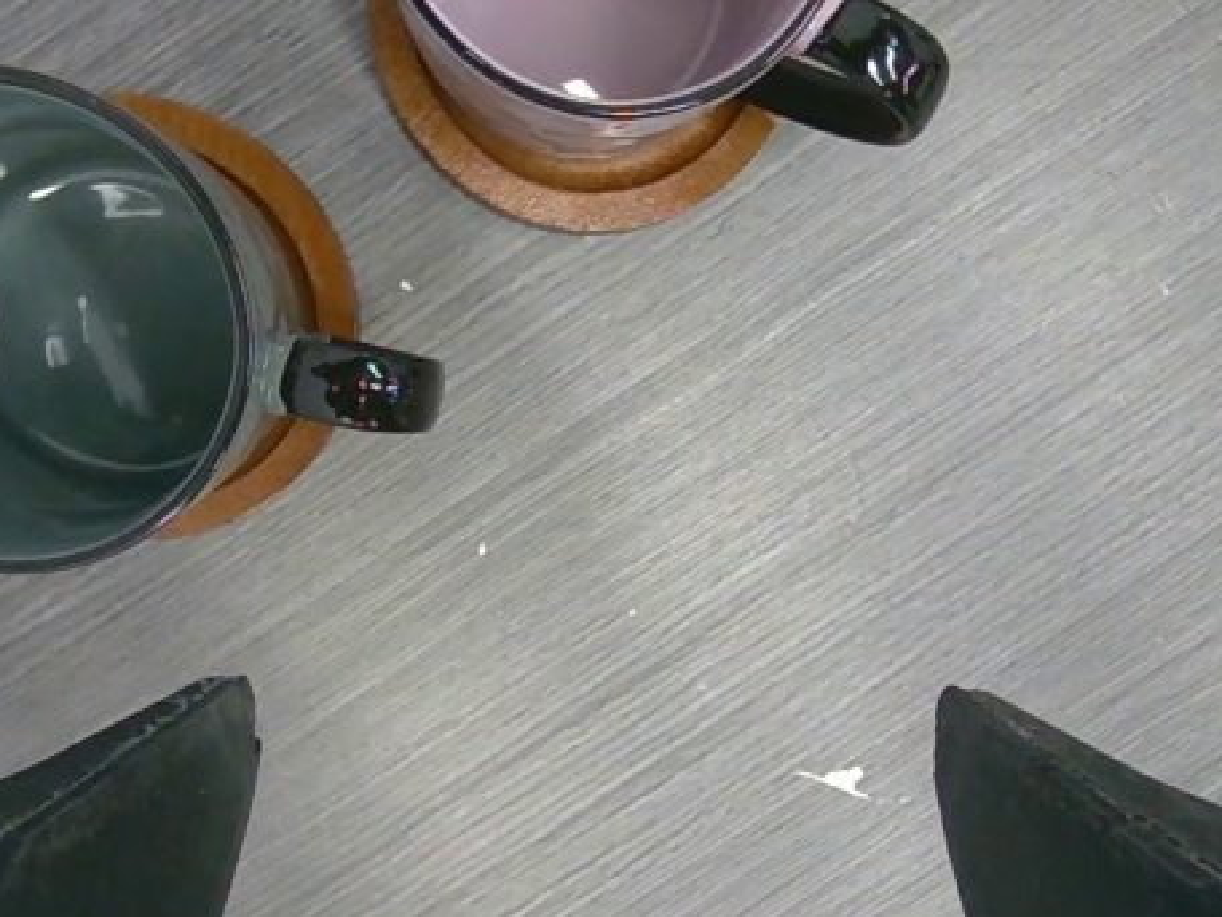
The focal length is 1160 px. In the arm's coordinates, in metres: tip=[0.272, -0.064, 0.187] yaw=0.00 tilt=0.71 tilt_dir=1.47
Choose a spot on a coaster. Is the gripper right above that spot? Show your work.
Coaster: pixel (623, 194)
Going straight down, the gripper lands at: (545, 523)
Offset right in the image ≈ 0.020 m
Offset up in the image ≈ 0.086 m
Image right, in the arm's axes = (cos(yaw), sin(yaw)) = (cos(0.00), sin(0.00)) = (1.000, 0.000)
Image up, in the arm's axes = (-sin(yaw), cos(yaw)) = (0.000, 1.000)
Move = offset right × image right + offset up × image up = 0.020 × (1.000, 0.000) + 0.086 × (0.000, 1.000) = (0.020, 0.086) m
New position = tip + move = (0.272, -0.064) + (0.020, 0.086) = (0.292, 0.022) m
Length of the move = √(0.020² + 0.086²) = 0.088 m
Lined up (within 0.02 m)? 0.088 ≥ 0.02, so no
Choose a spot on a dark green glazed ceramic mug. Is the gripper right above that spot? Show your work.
Dark green glazed ceramic mug: pixel (22, 349)
Going straight down, the gripper lands at: (545, 523)
Offset right in the image ≈ -0.128 m
Offset up in the image ≈ 0.048 m
Image right, in the arm's axes = (cos(yaw), sin(yaw)) = (cos(0.00), sin(0.00)) = (1.000, 0.000)
Image up, in the arm's axes = (-sin(yaw), cos(yaw)) = (0.000, 1.000)
Move = offset right × image right + offset up × image up = -0.128 × (1.000, 0.000) + 0.048 × (0.000, 1.000) = (-0.128, 0.048) m
New position = tip + move = (0.272, -0.064) + (-0.128, 0.048) = (0.144, -0.016) m
Length of the move = √((-0.128)² + 0.048²) = 0.137 m
Lined up (within 0.02 m)? 0.137 ≥ 0.02, so no
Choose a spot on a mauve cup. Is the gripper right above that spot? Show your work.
Mauve cup: pixel (598, 22)
Going straight down, the gripper lands at: (545, 523)
Offset right in the image ≈ 0.014 m
Offset up in the image ≈ 0.127 m
Image right, in the arm's axes = (cos(yaw), sin(yaw)) = (cos(0.00), sin(0.00)) = (1.000, 0.000)
Image up, in the arm's axes = (-sin(yaw), cos(yaw)) = (0.000, 1.000)
Move = offset right × image right + offset up × image up = 0.014 × (1.000, 0.000) + 0.127 × (0.000, 1.000) = (0.014, 0.127) m
New position = tip + move = (0.272, -0.064) + (0.014, 0.127) = (0.286, 0.063) m
Length of the move = √(0.014² + 0.127²) = 0.128 m
Lined up (within 0.02 m)? 0.128 ≥ 0.02, so no
